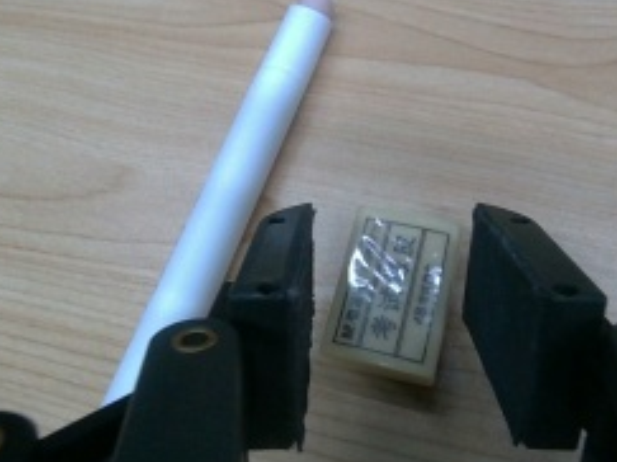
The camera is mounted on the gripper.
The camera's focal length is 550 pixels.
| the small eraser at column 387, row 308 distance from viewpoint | 106 mm |
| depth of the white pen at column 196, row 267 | 116 mm |
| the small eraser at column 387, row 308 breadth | 21 mm |
